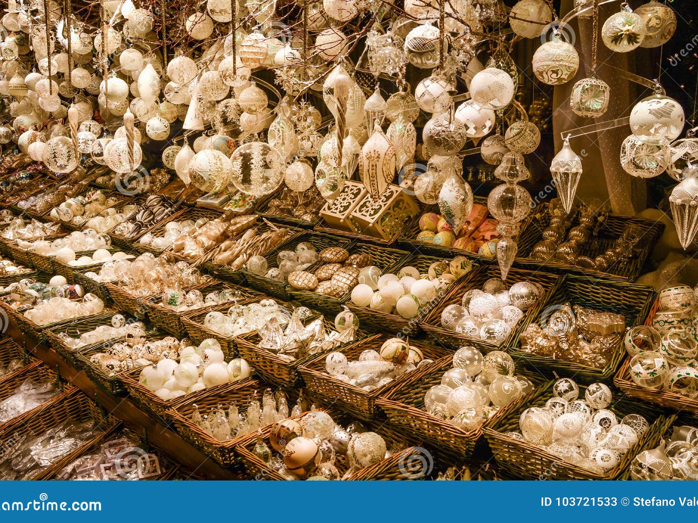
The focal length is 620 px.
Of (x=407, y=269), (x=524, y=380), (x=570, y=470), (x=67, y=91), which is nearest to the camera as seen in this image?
(x=570, y=470)

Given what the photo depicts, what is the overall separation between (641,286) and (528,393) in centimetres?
61

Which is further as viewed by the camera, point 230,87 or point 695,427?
point 230,87

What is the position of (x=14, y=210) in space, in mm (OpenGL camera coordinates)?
(-2864, 439, -5339)

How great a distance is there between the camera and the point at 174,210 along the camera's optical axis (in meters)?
4.34

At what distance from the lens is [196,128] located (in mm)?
2575

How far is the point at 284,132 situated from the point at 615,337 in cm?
134

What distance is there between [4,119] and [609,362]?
14.6 ft

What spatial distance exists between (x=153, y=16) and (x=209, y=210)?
137cm

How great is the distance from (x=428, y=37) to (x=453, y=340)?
45.7 inches

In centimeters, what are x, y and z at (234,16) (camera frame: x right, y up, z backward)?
(-34, 73, -185)

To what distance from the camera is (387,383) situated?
219cm

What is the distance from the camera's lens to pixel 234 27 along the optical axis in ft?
6.06

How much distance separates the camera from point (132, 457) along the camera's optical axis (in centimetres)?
272

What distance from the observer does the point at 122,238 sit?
422cm

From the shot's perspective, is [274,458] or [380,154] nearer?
[380,154]

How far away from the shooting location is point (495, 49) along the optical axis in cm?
186

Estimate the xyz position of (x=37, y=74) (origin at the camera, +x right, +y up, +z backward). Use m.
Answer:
(-1.75, 1.05, -3.50)

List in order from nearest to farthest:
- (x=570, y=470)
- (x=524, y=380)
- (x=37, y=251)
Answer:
(x=570, y=470) → (x=524, y=380) → (x=37, y=251)

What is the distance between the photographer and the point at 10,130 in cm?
433

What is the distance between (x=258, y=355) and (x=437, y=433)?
926mm

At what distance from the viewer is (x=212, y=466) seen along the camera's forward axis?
236 cm

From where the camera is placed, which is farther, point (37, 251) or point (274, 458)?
point (37, 251)
